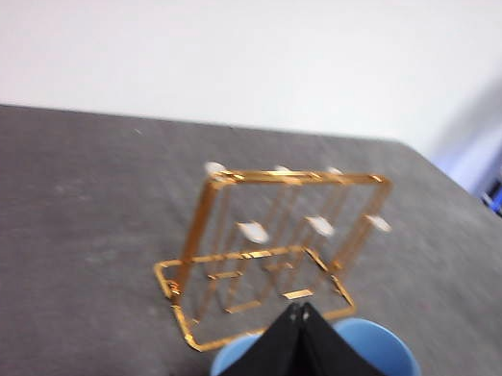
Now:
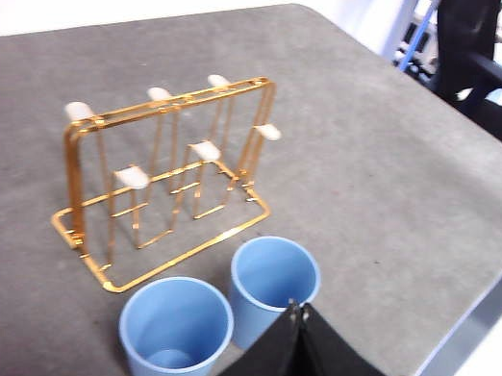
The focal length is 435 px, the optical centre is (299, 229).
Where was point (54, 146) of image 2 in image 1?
[171, 208]
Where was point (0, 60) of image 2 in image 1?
[144, 133]
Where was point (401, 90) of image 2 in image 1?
[494, 228]
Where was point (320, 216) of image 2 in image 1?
[407, 326]
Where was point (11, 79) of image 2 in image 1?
[149, 149]
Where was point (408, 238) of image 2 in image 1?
[501, 371]
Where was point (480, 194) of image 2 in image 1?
out of view
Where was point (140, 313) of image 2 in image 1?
hidden
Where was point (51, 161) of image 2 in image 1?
[166, 219]
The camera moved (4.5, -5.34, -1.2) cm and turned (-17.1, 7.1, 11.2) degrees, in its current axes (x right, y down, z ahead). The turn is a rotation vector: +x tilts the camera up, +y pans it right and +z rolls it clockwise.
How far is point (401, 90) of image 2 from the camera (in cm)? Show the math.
Match in image 1: (494, 228)
Lens distortion: small
Corrected for the turn = (494, 228) rotated by (17.1, -7.1, -11.2) degrees = (425, 64)
Shift in y = 64 - 90 = -26 px
Pixels from centre = 64 - 229 = -165 px
Depth = (focal length * move down - pixels from centre * move ahead) / shift = (435 * (-5.34) - (-165) * (-1.2)) / (-26) = (-2322.9 - 198) / (-26) = -2520.9 / (-26) = 97.0 cm
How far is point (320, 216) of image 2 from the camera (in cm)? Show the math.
Match in image 1: (407, 326)
Lens distortion: small
Corrected for the turn = (407, 326) rotated by (17.1, -7.1, -11.2) degrees = (354, 178)
Shift in y = 178 - 216 = -38 px
Pixels from centre = 178 - 229 = -51 px
Depth = (focal length * move down - pixels from centre * move ahead) / shift = (435 * (-5.34) - (-51) * (-1.2)) / (-38) = (-2322.9 - 61.2) / (-38) = -2384.1 / (-38) = 62.7 cm
